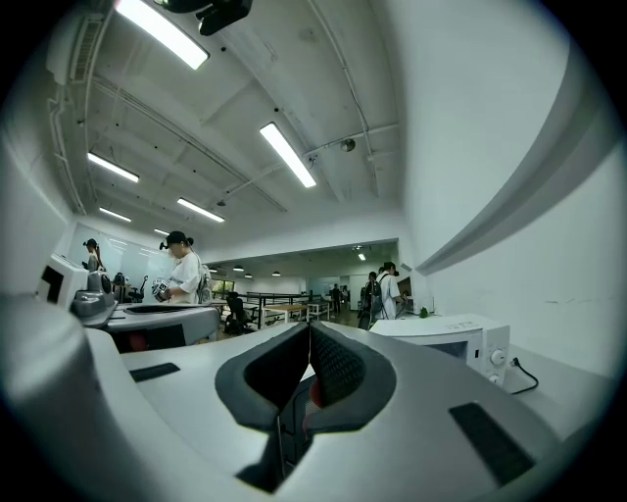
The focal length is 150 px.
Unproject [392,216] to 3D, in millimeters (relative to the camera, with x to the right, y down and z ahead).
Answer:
(1602, -639, 2729)

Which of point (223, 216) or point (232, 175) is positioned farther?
point (223, 216)

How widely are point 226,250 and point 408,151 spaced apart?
544.5 centimetres

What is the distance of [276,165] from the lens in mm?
2560

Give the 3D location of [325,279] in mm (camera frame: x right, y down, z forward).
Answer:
(456, 1088, 4985)

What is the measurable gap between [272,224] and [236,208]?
4.079 feet

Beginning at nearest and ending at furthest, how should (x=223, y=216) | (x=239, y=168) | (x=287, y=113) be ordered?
(x=287, y=113)
(x=239, y=168)
(x=223, y=216)

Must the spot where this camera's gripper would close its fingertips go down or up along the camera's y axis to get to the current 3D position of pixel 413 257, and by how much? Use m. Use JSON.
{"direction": "down", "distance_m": 0.104}

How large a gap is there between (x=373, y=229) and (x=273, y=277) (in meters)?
3.676

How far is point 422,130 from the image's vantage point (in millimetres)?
890

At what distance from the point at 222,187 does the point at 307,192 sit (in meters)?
2.163

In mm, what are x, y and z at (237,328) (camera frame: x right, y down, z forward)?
(-1730, 1872, 2975)

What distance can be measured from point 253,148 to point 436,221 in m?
2.813

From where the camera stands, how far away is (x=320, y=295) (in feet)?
15.666

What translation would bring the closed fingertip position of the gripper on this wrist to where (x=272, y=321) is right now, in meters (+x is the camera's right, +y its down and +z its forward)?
(-1.115, 2.022, 3.788)

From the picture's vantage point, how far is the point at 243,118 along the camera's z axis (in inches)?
63.65

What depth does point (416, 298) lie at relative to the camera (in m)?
1.776

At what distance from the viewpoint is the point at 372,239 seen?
2.803m

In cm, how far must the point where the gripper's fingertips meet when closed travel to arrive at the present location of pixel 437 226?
158.7

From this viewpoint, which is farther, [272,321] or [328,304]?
[328,304]

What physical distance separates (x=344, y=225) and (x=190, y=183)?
13.042ft

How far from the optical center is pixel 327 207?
3.458 meters

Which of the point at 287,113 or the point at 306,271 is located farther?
the point at 306,271

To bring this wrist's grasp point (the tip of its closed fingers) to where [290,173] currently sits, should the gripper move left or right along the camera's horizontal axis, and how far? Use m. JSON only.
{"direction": "left", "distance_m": 0.416}

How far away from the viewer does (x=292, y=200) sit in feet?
11.789

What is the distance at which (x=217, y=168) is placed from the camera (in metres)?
2.639

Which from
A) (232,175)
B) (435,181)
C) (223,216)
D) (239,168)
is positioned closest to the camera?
(435,181)
